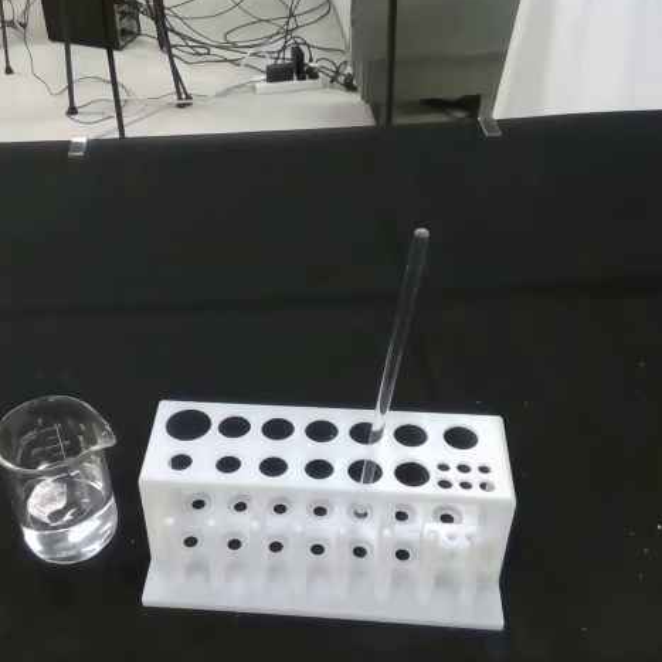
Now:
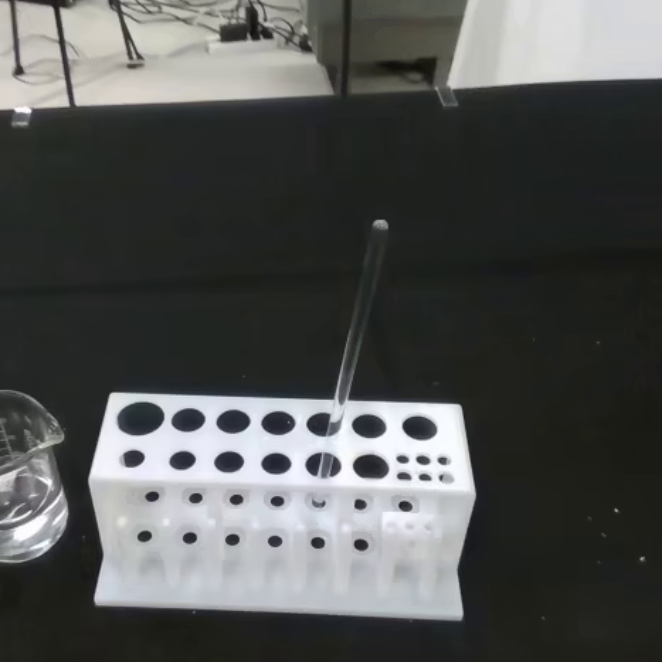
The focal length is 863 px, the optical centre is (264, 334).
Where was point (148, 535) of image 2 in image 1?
[194, 540]
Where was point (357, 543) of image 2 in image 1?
[399, 553]
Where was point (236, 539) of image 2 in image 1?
[279, 546]
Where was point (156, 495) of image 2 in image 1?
[202, 503]
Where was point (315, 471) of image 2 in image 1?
[357, 477]
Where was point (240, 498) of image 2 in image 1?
[283, 507]
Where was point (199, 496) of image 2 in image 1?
[243, 505]
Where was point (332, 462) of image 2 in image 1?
[374, 469]
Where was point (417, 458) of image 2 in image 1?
[458, 467]
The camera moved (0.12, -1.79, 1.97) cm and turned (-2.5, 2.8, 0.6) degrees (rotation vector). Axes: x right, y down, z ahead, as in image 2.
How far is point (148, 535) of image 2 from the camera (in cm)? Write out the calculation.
In image 1: (194, 540)
Lens distortion: small
Corrected for the turn = (194, 540) rotated by (2.5, -2.8, -0.6) degrees = (154, 502)
Shift in y = 502 - 535 = -33 px
Pixels from centre = 502 - 334 = 168 px
Depth = (focal length * move down - pixels from centre * move ahead) / shift = (863 * (-1.79) - 168 * 1.97) / (-33) = (-1544.77 - 330.96) / (-33) = -1875.73 / (-33) = 56.8 cm
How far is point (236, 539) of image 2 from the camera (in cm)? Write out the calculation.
In image 1: (279, 546)
Lens distortion: small
Corrected for the turn = (279, 546) rotated by (2.5, -2.8, -0.6) degrees = (239, 507)
Shift in y = 507 - 539 = -32 px
Pixels from centre = 507 - 334 = 173 px
Depth = (focal length * move down - pixels from centre * move ahead) / shift = (863 * (-1.79) - 173 * 1.97) / (-32) = (-1544.77 - 340.81) / (-32) = -1885.58 / (-32) = 58.9 cm
